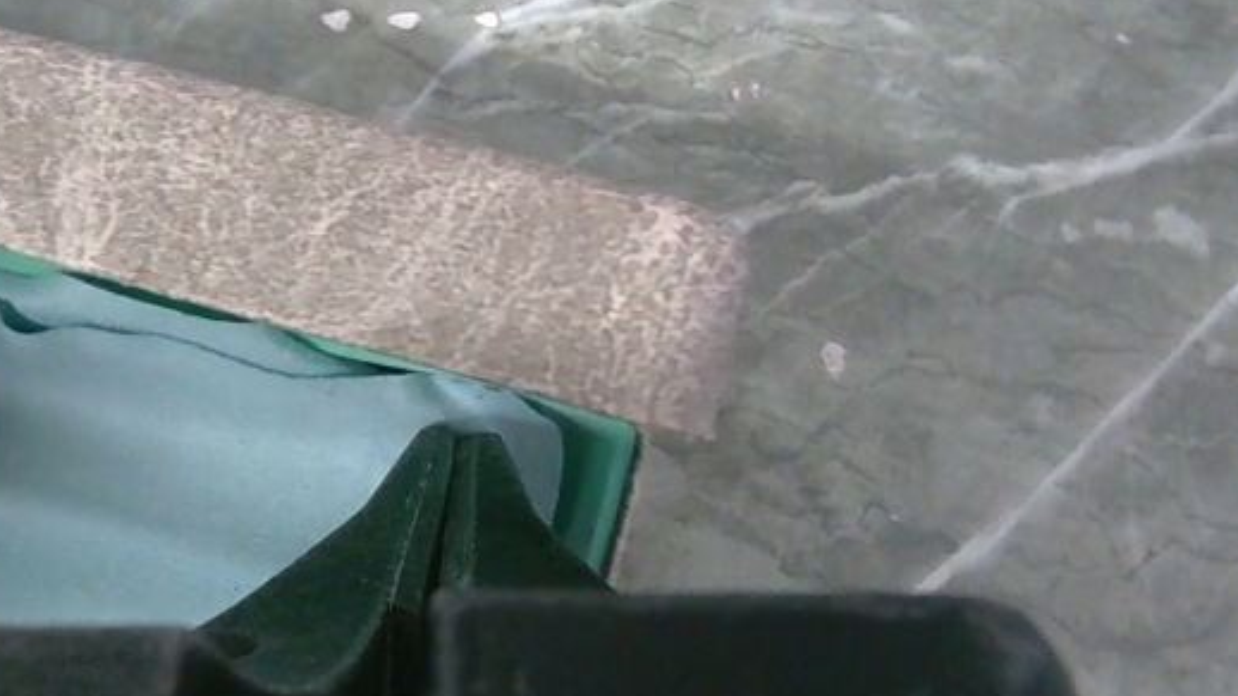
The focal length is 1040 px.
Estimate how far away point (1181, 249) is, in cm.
15.2
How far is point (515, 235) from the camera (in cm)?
8.3
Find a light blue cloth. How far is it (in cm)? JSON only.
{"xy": [56, 455], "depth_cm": 15.7}
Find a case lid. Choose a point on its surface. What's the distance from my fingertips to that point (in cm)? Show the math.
Where the fingertips would meet: at (461, 455), depth: about 14.9 cm
Case lid: at (421, 247), depth: about 8.5 cm
Ahead = object depth - fingertip depth = 8.5 - 14.9 = -6.4 cm
Right of the fingertips: about -0.1 cm
Down from the fingertips: about -2.5 cm
Straight-line distance = sqrt(ahead^2 + right^2 + down^2) = sqrt((-6.4)^2 + (-0.1)^2 + (-2.5)^2) = 6.9 cm
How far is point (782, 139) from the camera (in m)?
0.158
